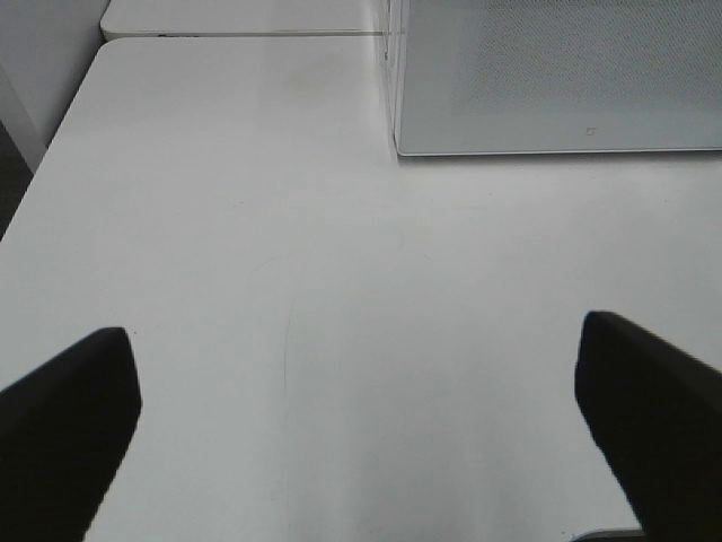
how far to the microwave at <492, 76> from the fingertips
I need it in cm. 40.3 centimetres
